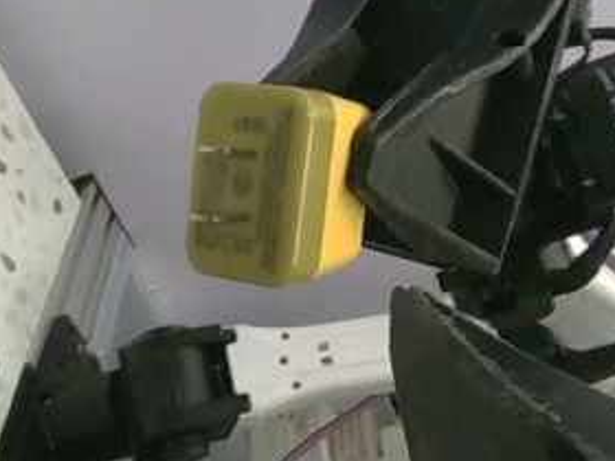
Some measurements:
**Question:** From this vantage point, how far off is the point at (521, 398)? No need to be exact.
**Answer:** From the viewpoint of this photo, the point at (521, 398) is 97 mm away.

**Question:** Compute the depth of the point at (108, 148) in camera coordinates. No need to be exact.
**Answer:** From the viewpoint of this photo, the point at (108, 148) is 833 mm away.

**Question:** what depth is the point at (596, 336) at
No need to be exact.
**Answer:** The camera sees the point at (596, 336) at a depth of 551 mm.

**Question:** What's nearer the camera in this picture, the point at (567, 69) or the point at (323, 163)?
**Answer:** Out of the point at (567, 69) and the point at (323, 163), closest to the camera is the point at (323, 163).

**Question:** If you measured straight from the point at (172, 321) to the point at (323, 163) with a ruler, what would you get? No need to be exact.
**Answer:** From the point at (172, 321) to the point at (323, 163) it is 797 mm.

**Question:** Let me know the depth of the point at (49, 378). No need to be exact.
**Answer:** The camera sees the point at (49, 378) at a depth of 637 mm.

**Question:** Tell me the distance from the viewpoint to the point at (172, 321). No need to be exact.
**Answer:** Along the camera's viewing axis, the point at (172, 321) is 956 mm out.

